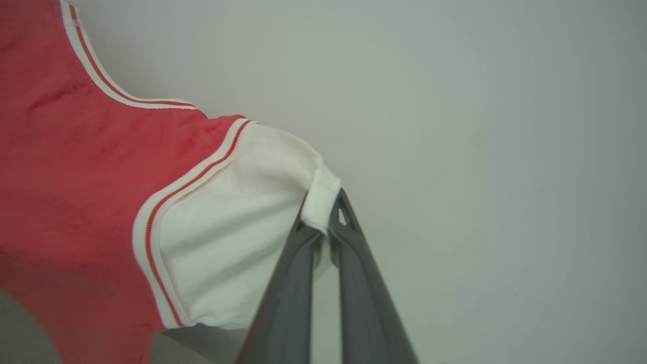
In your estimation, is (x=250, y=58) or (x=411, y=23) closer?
(x=411, y=23)

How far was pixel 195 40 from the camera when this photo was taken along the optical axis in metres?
0.260

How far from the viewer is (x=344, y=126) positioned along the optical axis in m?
0.256

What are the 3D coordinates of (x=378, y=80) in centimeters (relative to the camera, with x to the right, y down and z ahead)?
(5.3, -9.5, 23.5)

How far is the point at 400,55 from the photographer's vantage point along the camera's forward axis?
0.224 m

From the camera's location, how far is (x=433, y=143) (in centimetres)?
24.5

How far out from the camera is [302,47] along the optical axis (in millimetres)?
242

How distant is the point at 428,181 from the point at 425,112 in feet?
0.236

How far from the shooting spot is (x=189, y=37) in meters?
0.260

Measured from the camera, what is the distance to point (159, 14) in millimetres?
257

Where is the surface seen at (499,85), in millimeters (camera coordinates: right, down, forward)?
(157, -84, 214)

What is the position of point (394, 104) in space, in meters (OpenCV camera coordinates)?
(0.069, -0.073, 0.240)

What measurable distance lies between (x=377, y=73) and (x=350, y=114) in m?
0.046

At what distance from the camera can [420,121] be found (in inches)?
9.46

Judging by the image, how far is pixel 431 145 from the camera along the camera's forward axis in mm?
246

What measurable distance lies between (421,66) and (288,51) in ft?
0.422

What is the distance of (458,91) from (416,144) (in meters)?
0.059

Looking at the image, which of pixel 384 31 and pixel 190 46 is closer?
pixel 384 31

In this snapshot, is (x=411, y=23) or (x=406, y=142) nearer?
(x=411, y=23)

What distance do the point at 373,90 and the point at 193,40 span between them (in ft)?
0.654

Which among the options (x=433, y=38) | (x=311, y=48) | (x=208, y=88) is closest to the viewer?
(x=433, y=38)

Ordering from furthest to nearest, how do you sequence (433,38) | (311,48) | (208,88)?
(208,88) > (311,48) > (433,38)

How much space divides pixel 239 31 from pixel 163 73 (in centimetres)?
10.6
